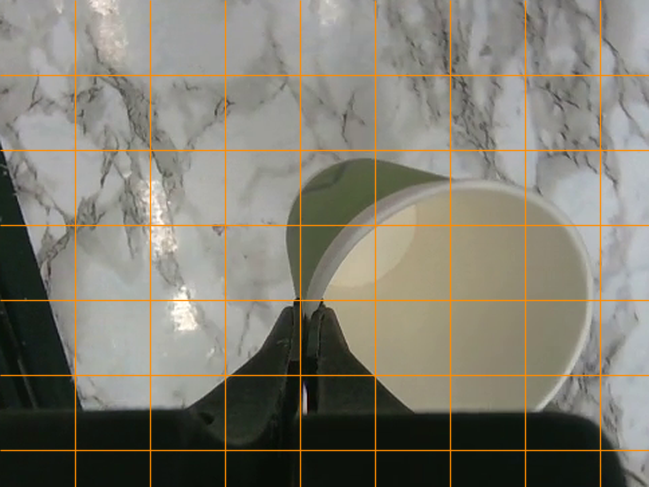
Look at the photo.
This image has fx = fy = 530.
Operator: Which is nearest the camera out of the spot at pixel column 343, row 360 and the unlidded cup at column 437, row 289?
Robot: The spot at pixel column 343, row 360
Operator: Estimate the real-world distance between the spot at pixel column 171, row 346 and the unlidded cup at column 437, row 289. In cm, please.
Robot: About 19.2 cm
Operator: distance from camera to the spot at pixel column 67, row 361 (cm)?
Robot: About 32.6 cm
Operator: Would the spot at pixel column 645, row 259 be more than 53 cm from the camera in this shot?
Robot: Nope
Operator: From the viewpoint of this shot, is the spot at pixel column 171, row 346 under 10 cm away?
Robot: Nope
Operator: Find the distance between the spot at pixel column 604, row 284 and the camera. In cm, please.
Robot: About 34.4 cm
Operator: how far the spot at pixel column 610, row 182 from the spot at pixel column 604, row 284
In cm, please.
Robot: About 6.9 cm
